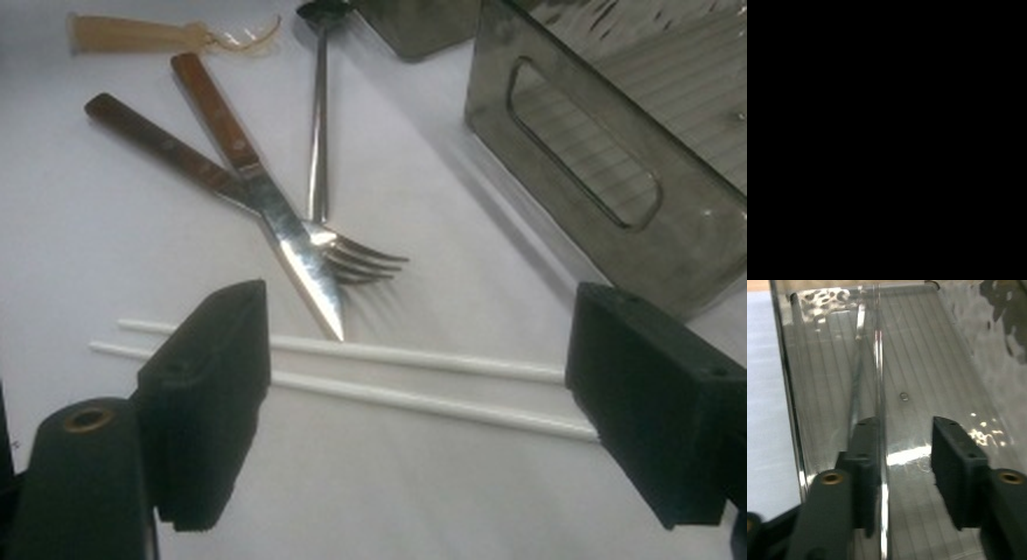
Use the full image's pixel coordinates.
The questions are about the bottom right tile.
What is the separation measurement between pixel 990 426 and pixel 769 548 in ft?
0.596

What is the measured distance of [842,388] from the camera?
0.648ft

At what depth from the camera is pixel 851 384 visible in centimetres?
20.0

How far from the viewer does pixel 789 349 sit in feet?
0.673

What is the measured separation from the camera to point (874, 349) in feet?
0.715

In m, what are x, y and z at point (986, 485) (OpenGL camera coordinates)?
(0.028, -0.019, -0.072)

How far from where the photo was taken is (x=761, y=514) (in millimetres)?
154

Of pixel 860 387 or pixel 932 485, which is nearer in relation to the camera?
pixel 932 485

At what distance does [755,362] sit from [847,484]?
0.561 ft

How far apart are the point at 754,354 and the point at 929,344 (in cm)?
14.7

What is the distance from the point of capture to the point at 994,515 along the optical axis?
6.4cm

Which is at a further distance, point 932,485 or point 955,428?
point 932,485

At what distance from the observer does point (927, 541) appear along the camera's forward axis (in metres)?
0.160

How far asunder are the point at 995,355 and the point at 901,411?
0.086m

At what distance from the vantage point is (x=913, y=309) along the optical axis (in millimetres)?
244

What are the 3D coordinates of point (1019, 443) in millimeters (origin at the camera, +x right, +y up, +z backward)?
(100, -18, -191)

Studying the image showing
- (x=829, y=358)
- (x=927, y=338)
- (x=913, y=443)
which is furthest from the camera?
(x=927, y=338)

